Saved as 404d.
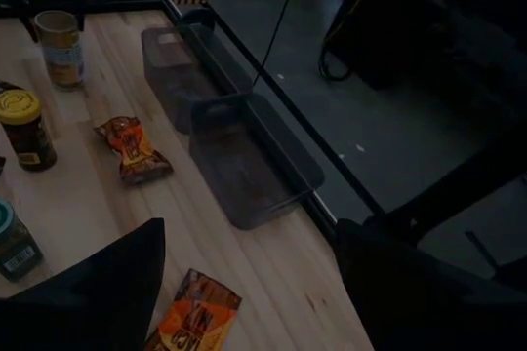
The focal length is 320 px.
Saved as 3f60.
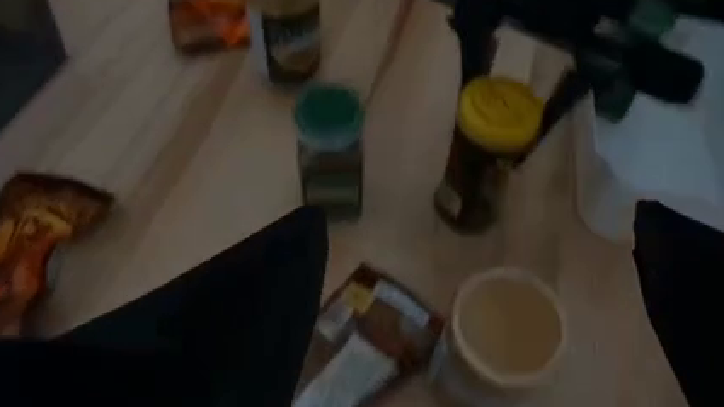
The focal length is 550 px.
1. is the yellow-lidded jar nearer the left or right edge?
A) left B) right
B
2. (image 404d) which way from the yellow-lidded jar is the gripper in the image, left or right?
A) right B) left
A
